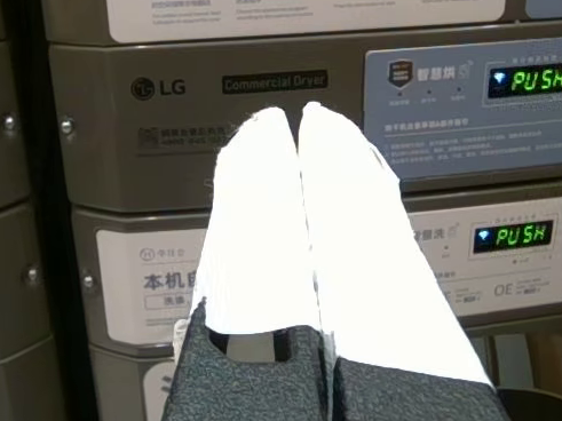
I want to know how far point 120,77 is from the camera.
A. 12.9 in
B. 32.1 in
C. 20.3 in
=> C. 20.3 in
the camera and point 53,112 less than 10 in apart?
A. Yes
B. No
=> B. No
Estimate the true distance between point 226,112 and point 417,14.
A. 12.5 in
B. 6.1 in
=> B. 6.1 in
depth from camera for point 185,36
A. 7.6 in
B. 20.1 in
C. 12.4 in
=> B. 20.1 in
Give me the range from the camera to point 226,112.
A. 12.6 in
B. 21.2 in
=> B. 21.2 in
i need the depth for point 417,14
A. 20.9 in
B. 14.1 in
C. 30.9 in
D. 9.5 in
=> A. 20.9 in
